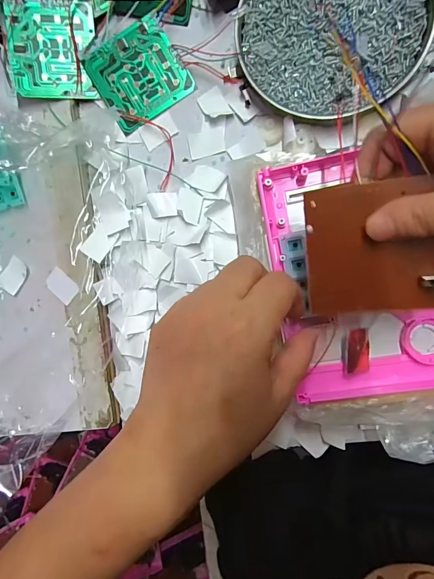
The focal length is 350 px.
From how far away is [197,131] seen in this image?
294 mm

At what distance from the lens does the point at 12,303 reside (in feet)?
1.026

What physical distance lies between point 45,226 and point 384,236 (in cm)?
26.9

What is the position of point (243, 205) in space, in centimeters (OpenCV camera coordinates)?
(1.9, -6.2, 26.2)

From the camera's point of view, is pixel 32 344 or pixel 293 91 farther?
pixel 32 344

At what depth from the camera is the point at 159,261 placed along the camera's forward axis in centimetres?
29.3

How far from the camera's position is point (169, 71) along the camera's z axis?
0.291m

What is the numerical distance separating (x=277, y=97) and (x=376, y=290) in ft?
0.554

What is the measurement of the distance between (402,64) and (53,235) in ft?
0.991

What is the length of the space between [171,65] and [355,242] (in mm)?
217

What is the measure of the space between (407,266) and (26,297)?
0.297 m

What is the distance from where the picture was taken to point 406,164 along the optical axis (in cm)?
18.0

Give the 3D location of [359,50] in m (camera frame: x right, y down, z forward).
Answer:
(0.106, -0.178, 0.262)

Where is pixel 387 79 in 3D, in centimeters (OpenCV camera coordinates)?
(12.4, -15.3, 25.6)

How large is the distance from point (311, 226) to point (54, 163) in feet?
0.737

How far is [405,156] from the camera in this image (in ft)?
0.580

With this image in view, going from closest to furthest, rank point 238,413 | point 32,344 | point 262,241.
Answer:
point 238,413
point 262,241
point 32,344

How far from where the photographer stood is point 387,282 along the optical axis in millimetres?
198

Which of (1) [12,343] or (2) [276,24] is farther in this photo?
(1) [12,343]

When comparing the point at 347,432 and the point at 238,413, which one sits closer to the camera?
the point at 238,413

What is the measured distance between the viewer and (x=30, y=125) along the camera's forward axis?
0.280m

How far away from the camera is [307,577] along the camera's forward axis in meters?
0.258

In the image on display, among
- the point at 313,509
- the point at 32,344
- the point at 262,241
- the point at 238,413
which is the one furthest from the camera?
the point at 32,344
